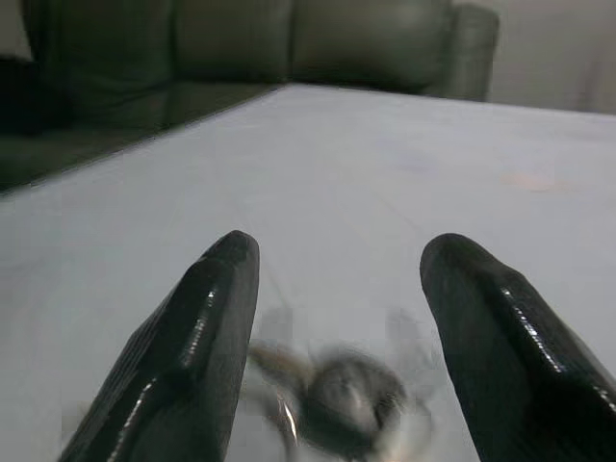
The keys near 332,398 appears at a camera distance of 13.3 cm.
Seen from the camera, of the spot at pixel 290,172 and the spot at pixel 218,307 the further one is the spot at pixel 290,172.
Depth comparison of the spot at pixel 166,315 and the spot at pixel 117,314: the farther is the spot at pixel 117,314.
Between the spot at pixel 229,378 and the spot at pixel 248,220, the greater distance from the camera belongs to the spot at pixel 248,220.
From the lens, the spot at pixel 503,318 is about 6.6 cm away.
